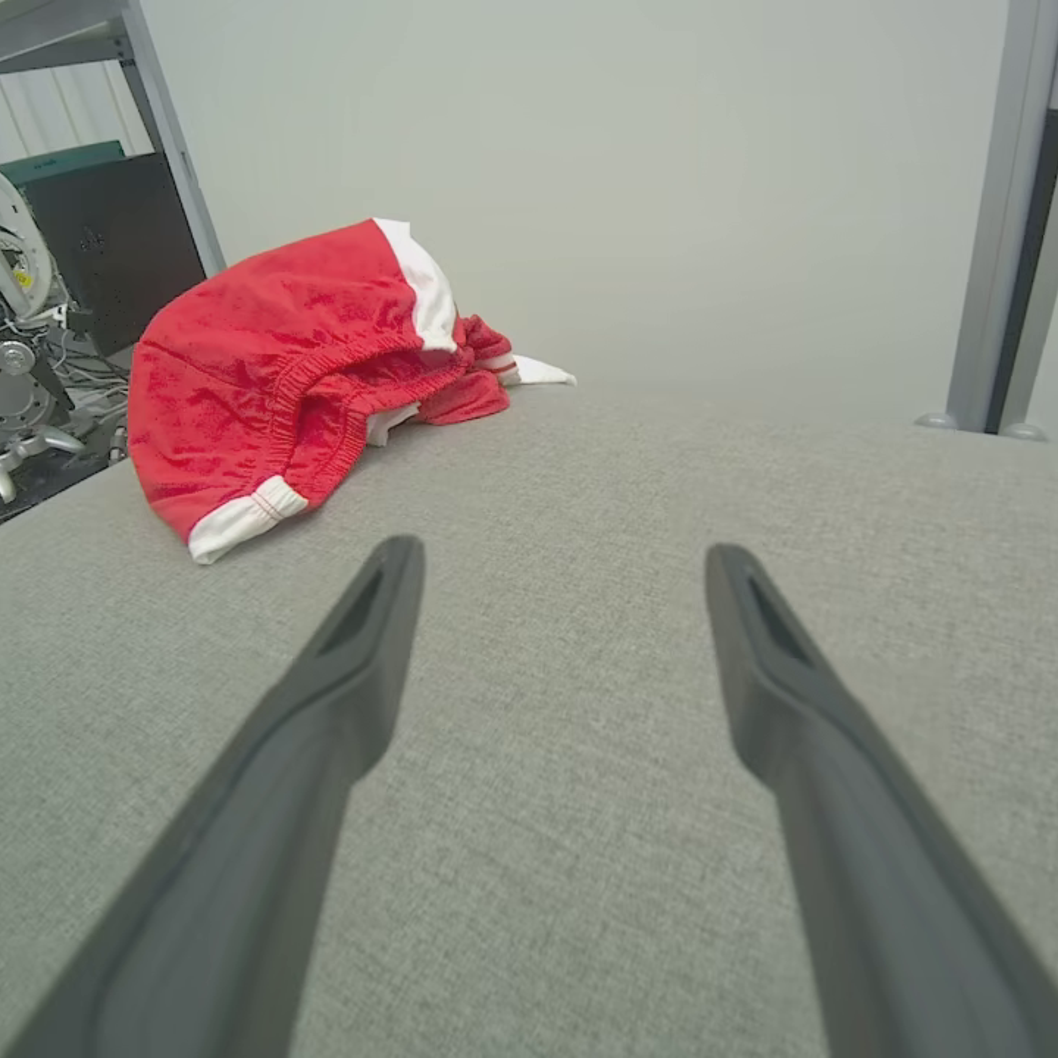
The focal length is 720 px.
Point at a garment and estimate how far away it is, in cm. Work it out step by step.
Pixel: (316, 347)
Edges: (132, 458), (452, 299)
Apparent span = sqrt((452 - 132)^2 + (458 - 299)^2) = 357 px
Physical span ≈ 20.7 cm
Distance from the camera = focal length * physical span / apparent span = 720 * 20.7 / 357 = 41.7 cm
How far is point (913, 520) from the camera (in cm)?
29.7
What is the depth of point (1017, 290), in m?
0.579
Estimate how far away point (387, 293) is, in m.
0.443
